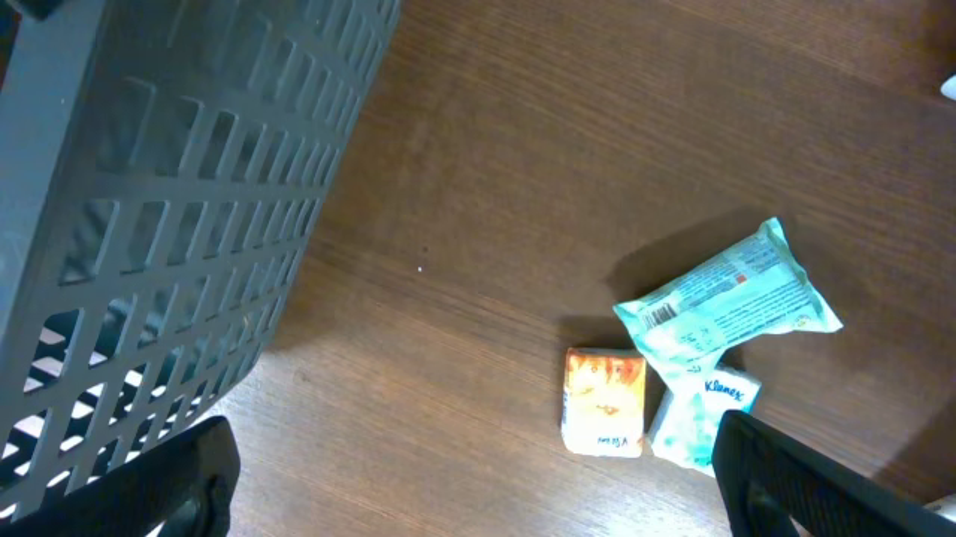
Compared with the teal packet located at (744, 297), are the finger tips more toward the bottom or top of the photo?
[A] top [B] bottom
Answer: B
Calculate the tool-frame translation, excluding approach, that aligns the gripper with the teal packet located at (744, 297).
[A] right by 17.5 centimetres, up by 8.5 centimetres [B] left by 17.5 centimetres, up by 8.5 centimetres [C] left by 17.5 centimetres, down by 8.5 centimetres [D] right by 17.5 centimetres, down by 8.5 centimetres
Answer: D
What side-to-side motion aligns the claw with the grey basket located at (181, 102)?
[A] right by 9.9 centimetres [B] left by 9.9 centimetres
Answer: B
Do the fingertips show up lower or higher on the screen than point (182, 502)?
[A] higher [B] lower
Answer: A
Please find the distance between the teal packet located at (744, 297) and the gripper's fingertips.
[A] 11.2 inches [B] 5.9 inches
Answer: A
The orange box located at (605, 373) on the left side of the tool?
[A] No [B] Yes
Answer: A
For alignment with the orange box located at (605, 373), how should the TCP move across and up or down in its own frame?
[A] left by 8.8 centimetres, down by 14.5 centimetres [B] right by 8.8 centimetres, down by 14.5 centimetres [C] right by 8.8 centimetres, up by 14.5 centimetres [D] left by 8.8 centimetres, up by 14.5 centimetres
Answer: B
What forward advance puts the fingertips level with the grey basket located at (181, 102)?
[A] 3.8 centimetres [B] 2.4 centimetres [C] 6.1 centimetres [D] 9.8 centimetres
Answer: D
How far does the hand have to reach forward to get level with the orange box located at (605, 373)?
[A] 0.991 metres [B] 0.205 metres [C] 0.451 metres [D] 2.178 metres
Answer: B
